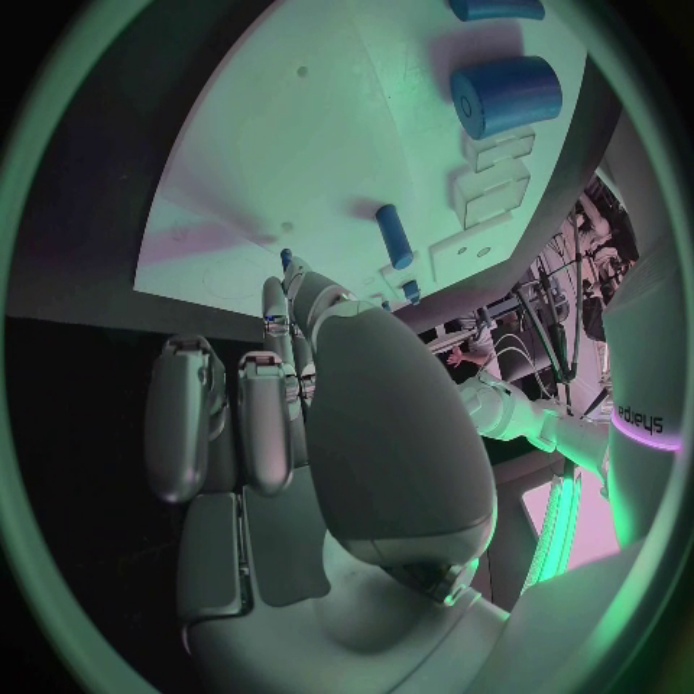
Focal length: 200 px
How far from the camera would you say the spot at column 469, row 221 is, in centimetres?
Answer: 14.3
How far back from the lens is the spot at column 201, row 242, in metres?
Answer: 0.123
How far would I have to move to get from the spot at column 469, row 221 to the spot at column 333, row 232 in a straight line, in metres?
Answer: 0.126
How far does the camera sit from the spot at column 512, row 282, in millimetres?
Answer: 443
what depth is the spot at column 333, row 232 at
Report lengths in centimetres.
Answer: 15.6
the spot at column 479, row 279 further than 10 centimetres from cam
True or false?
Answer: True.
